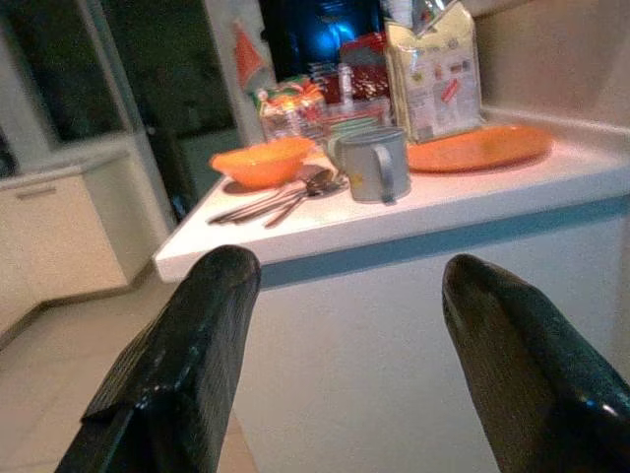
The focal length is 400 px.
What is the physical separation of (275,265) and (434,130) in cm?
44.0

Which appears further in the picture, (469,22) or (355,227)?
(469,22)

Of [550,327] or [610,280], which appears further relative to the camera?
[610,280]

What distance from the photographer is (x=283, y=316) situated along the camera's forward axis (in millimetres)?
512

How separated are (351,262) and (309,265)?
0.168 ft

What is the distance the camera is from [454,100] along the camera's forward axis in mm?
725

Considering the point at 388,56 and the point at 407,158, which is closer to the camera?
the point at 407,158

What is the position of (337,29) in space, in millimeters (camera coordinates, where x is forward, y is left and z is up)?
(883, -40, 461)

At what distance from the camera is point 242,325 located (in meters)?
0.089

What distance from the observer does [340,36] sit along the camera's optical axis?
0.889 metres

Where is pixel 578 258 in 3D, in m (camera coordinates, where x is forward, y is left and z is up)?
(0.493, -0.321, -0.027)

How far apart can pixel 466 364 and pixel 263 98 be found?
34.29 inches

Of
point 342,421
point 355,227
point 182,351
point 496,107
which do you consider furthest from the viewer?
point 496,107

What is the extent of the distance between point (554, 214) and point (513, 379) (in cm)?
46.9

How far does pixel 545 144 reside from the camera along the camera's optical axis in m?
0.526

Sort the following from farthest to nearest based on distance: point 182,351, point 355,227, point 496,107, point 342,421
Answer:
point 496,107
point 342,421
point 355,227
point 182,351

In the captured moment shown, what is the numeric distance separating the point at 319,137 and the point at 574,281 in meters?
0.528

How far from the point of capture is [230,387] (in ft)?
0.264

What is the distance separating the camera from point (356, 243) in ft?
1.510

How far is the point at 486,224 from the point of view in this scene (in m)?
0.469

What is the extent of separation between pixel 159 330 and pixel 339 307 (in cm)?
45.2

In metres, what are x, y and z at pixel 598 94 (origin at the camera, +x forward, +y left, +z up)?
(0.480, -0.337, 0.172)

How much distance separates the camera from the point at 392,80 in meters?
0.762
